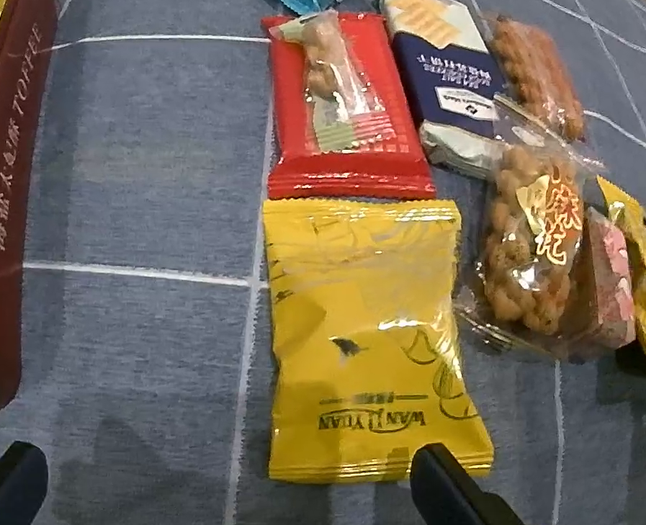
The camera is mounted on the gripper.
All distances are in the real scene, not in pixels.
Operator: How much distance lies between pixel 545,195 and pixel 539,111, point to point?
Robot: 2.5 inches
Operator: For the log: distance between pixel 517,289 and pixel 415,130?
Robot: 2.8 inches
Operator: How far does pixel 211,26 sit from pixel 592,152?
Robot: 8.3 inches
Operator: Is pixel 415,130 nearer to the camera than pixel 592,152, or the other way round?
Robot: pixel 415,130
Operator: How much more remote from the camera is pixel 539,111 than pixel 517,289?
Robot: 1.7 inches
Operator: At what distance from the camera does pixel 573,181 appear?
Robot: 6.4 inches
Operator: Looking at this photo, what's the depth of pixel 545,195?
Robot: 6.1 inches
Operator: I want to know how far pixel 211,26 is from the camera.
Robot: 7.8 inches
